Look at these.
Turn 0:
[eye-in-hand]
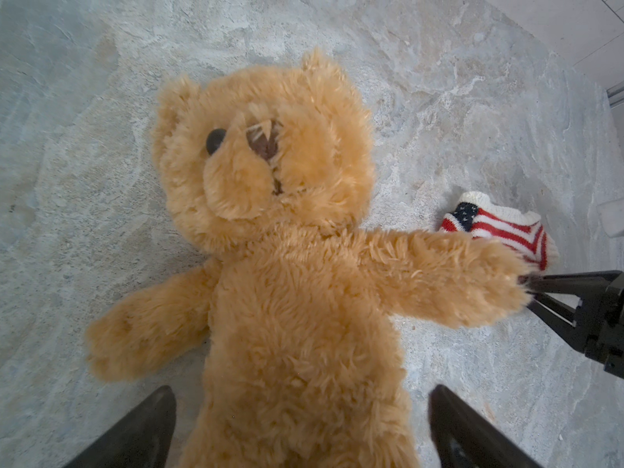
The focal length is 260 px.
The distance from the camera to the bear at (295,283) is 121mm.
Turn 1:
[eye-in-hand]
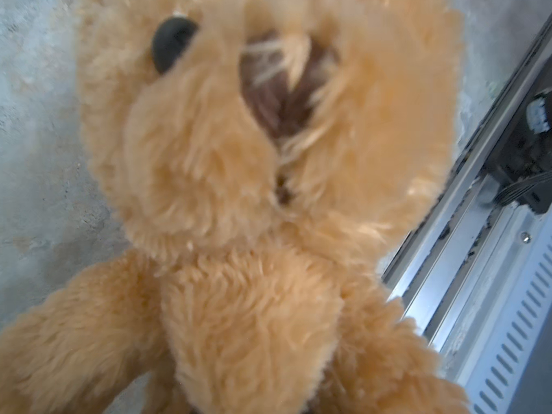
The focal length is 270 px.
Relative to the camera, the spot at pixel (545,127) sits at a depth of 308mm.
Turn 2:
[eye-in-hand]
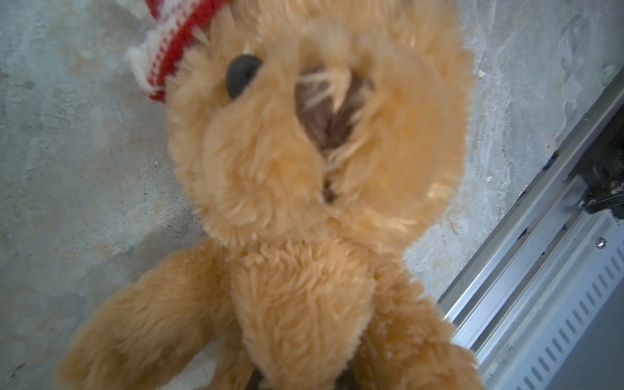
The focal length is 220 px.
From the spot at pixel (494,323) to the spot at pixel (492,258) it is 54mm.
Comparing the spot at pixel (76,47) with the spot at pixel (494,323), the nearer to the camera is the spot at pixel (76,47).
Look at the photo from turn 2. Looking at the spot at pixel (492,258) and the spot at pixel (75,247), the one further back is the spot at pixel (492,258).
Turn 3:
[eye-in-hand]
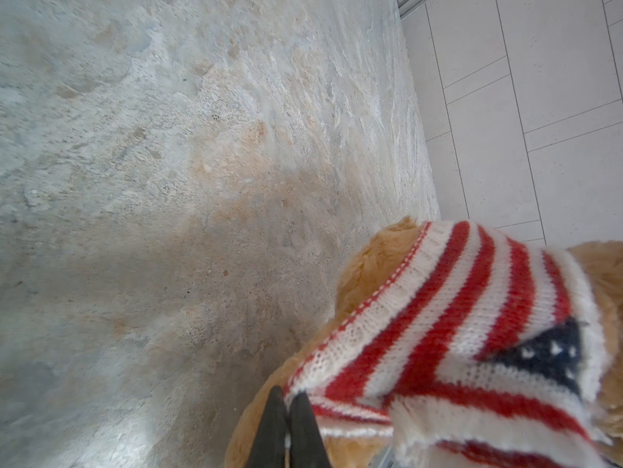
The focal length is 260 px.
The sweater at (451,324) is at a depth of 109mm.
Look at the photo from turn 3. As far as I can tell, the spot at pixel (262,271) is 200mm from the camera.
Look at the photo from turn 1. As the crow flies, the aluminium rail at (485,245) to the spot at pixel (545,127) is 137mm.
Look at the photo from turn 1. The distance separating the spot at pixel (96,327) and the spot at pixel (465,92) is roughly 388mm.
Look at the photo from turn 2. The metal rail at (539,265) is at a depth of 205mm.
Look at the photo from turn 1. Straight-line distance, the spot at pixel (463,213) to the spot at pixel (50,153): 354mm.
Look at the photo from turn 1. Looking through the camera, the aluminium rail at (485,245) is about 278mm away.
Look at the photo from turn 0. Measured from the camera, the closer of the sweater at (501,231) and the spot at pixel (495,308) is the spot at pixel (495,308).
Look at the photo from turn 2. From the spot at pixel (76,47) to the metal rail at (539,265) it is 390mm.
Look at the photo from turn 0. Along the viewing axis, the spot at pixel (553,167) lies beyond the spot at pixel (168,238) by 270mm.
